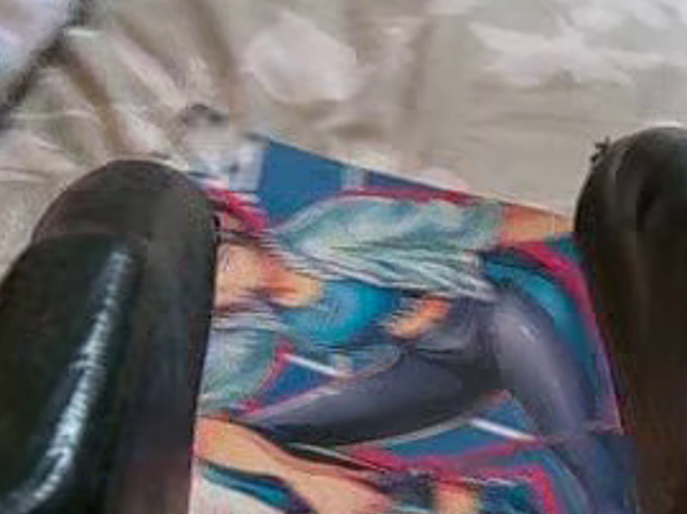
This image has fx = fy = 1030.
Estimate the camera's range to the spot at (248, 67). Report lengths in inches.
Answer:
About 16.1in.
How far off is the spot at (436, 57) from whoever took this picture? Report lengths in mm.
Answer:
About 404mm.
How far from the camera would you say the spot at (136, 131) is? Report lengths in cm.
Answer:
About 39.1cm.
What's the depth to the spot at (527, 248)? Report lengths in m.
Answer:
About 0.319m.
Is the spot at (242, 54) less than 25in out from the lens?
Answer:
Yes.
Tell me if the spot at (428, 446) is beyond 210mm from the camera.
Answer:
Yes.
